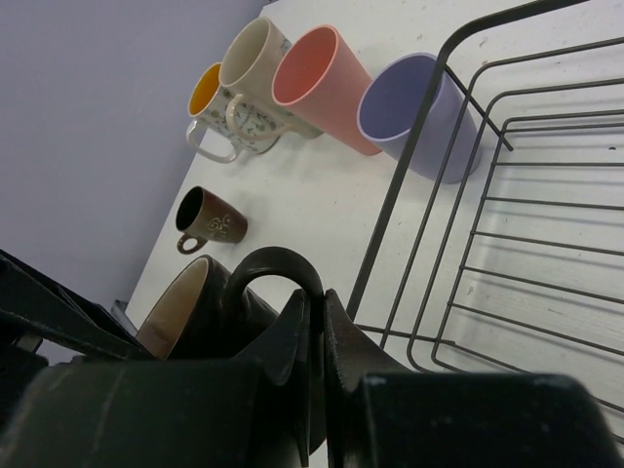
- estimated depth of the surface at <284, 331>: 9.6 cm
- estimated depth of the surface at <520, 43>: 35.7 cm
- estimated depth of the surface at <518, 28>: 36.4 cm
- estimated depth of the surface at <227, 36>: 80.6 cm
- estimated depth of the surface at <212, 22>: 78.0 cm
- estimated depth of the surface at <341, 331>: 9.6 cm
